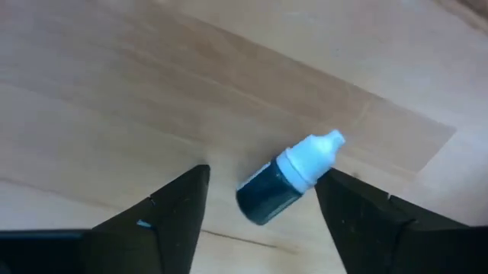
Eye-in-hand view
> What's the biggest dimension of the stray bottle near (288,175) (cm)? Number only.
5.2
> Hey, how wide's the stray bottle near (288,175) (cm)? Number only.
1.8
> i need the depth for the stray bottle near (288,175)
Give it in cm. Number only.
9.7
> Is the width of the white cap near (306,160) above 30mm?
no
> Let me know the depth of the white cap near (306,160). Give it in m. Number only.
0.096
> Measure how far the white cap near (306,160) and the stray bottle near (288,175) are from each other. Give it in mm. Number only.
9
